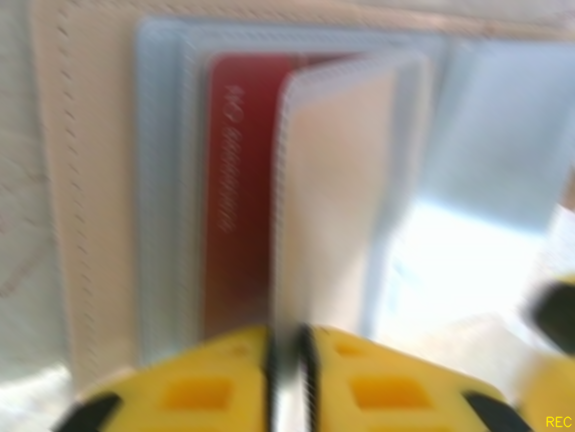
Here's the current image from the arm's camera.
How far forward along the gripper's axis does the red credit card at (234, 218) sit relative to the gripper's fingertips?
approx. 0.2 inches

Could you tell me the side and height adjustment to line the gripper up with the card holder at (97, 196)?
1.4 inches left and 1.5 inches up

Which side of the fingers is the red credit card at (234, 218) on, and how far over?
0.4 inches left

